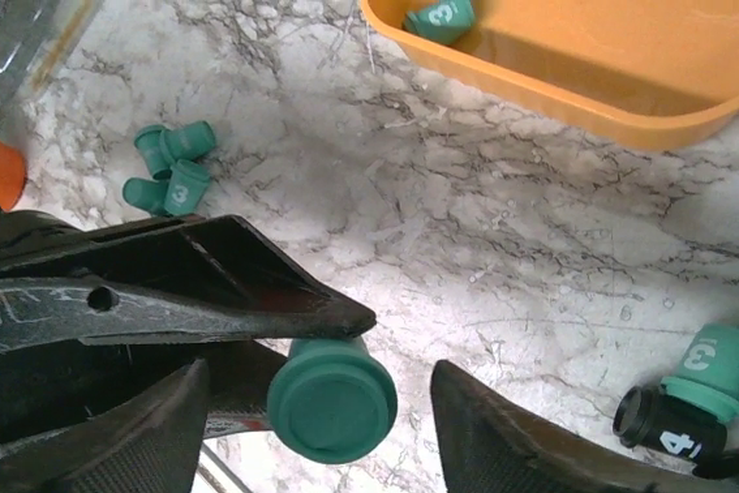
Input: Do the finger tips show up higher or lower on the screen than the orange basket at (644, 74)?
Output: lower
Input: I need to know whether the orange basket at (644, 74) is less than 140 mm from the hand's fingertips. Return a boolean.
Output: false
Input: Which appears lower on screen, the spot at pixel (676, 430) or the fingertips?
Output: the spot at pixel (676, 430)
